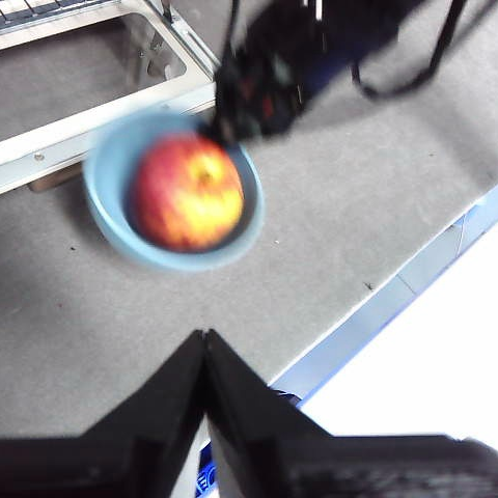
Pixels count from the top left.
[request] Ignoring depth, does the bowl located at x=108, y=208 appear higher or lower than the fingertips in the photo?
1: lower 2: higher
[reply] 2: higher
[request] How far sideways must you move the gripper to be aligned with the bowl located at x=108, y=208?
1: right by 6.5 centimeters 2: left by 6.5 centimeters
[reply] 2: left by 6.5 centimeters
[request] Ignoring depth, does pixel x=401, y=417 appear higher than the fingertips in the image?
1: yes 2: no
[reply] 2: no
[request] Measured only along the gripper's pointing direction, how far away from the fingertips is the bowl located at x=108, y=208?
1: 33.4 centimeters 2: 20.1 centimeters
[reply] 2: 20.1 centimeters
